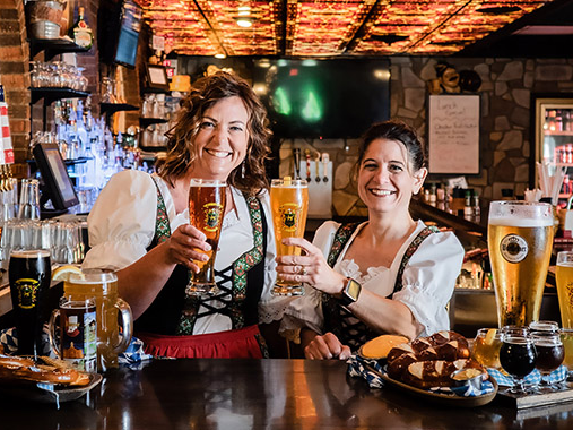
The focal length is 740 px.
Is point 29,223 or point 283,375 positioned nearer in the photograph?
point 283,375

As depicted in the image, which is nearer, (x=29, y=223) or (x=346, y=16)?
(x=29, y=223)

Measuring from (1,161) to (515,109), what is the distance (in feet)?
25.3

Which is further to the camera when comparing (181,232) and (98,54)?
(98,54)

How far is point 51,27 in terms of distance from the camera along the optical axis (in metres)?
4.28

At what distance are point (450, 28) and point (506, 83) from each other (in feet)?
6.99

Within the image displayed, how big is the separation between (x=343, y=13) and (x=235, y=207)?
16.6 ft

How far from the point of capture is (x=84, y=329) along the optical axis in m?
1.37

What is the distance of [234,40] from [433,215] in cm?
305

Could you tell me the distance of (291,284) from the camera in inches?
65.3

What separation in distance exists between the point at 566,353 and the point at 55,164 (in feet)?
10.4

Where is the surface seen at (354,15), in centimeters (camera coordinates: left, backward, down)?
(-65, -708, -191)

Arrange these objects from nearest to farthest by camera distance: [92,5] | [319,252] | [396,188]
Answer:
[319,252], [396,188], [92,5]

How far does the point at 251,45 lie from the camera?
351 inches

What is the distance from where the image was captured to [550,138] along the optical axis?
9.55 metres

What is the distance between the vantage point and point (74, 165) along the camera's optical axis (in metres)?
4.92

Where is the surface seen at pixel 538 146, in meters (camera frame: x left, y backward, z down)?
(-3.20, -9.49, -0.87)

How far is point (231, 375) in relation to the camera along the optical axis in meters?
1.40

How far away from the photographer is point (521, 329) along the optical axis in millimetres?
1318

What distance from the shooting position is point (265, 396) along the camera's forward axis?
127 centimetres

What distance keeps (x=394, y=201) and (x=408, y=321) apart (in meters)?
0.42

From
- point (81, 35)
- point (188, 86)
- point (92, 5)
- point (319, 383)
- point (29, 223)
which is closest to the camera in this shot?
point (319, 383)

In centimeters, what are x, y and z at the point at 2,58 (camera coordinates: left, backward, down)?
(162, -417, -90)
